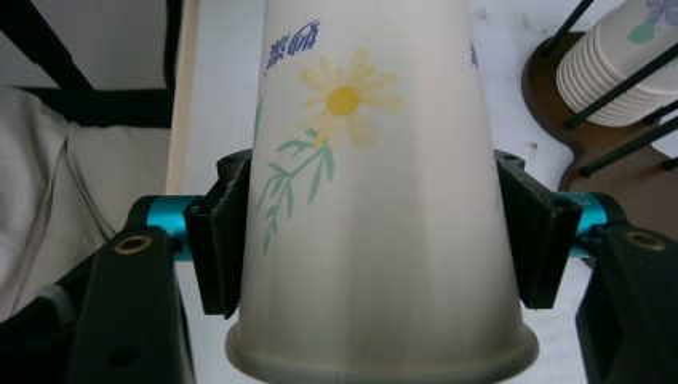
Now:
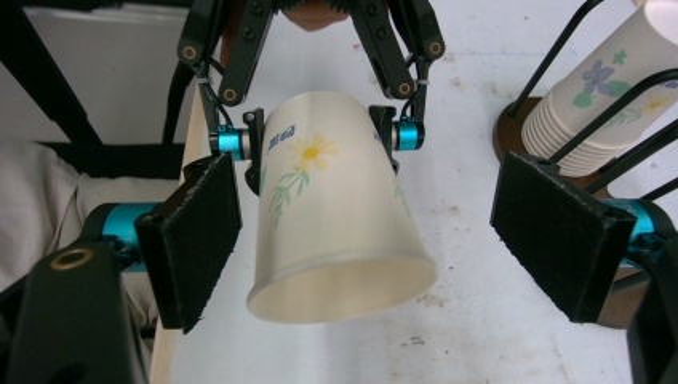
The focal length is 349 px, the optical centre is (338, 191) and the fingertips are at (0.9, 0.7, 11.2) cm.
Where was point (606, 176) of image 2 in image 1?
[662, 128]
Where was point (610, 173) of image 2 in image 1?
[668, 124]
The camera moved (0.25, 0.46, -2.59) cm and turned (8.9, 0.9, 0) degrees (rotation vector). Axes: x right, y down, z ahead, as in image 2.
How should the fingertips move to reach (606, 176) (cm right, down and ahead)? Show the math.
In image 1: (662, 128)
Lens distortion: small
Without the rotation = (662, 128) rotated by (-8.9, -0.9, 0) degrees = (647, 183)
Shift in x = 647 - 606 = 41 px
Pixels from centre = 647 - 338 = 309 px
Depth = (focal length × move right - pixels from centre × move ahead) / shift = (349 × 0.25 - 309 × (-2.59)) / 41 = (87.25 - (-800.31)) / 41 = 887.56 / 41 = 21.6 cm
Right of the camera ≈ 16.8 cm
Down from the camera ≈ -0.9 cm
Offset = (right, down, depth) - fingertips = (16.8, -0.9, 21.6) - (0.9, 0.7, 11.2) = (15.9, -1.6, 10.4) cm
Would closing now pinch that exact spot? no
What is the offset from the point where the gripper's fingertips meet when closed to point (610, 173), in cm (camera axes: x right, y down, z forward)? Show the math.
In image 1: (668, 124)
Lens distortion: small
Without the rotation = (668, 124) rotated by (-8.9, -0.9, 0) degrees = (652, 180)
Shift in x = 652 - 610 = 42 px
Pixels from centre = 652 - 338 = 314 px
Depth = (focal length × move right - pixels from centre × move ahead) / shift = (349 × 0.25 - 314 × (-2.59)) / 42 = (87.25 - (-813.26)) / 42 = 900.51 / 42 = 21.4 cm
Right of the camera = (x - centre x) × depth / focal length = (610 - 338) × 21.4 / 349 = 16.7 cm
Down from the camera = (y - centre y) × depth / focal length = (173 - 191) × 21.4 / 349 = -1.1 cm
Offset = (right, down, depth) - fingertips = (16.7, -1.1, 21.4) - (0.9, 0.7, 11.2) = (15.8, -1.8, 10.2) cm
Would closing now pinch that exact spot? no
